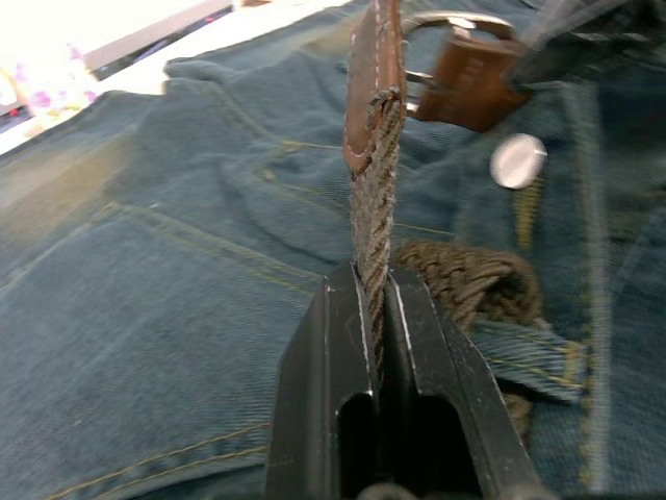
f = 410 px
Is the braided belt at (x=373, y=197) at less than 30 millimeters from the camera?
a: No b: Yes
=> a
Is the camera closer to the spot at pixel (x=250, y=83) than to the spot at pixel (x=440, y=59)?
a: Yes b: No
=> b
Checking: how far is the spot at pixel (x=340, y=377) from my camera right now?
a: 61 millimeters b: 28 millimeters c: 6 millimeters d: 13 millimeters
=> a
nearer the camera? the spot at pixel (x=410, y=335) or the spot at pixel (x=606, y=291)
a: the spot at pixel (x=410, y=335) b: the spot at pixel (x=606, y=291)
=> a
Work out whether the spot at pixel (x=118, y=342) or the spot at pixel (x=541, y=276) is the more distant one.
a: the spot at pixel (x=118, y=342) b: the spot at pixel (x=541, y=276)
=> a
